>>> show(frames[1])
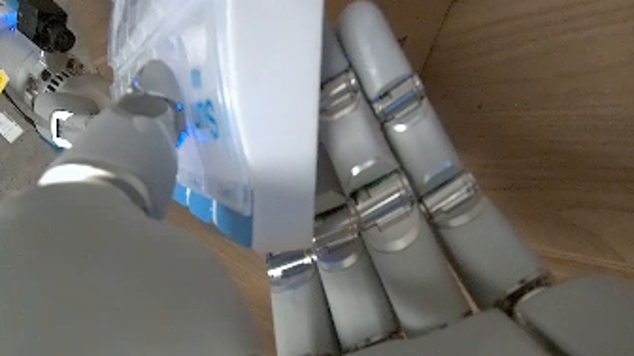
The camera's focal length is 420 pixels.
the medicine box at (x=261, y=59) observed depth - 0.089 m
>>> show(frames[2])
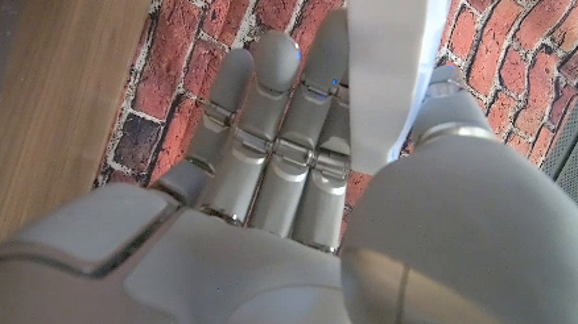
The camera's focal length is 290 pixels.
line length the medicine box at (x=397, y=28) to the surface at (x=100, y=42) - 0.395 m
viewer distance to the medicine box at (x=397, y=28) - 0.077 m
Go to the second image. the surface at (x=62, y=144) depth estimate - 0.357 m
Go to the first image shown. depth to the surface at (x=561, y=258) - 0.246 m
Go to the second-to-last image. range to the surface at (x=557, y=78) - 0.217 m
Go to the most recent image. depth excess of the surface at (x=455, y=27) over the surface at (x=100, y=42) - 0.197 m
